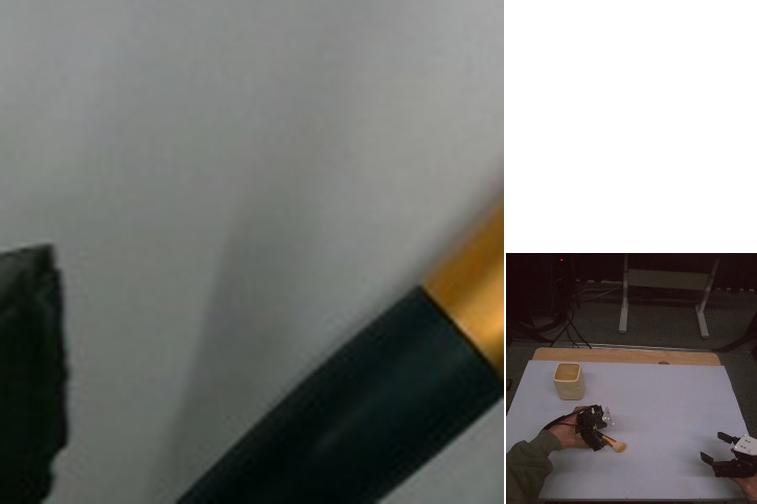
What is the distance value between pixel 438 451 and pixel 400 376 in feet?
0.042

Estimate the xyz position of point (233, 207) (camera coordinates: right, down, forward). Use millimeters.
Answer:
(-2, -6, 124)

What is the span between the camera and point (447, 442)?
0.107 m

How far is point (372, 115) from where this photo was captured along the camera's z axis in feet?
0.397

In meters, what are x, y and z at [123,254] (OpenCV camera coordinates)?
(-0.017, 0.000, 0.127)

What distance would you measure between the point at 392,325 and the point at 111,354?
0.137 feet

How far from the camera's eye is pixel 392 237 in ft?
0.393

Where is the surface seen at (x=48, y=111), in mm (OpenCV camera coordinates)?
(-28, -20, 130)

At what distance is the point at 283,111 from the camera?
124mm

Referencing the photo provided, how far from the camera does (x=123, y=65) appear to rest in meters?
0.128

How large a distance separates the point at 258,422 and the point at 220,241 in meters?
0.025

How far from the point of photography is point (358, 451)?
10.5 centimetres

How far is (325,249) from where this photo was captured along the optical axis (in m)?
0.121

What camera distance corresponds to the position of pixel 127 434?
12.5cm

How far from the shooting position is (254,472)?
10.8cm
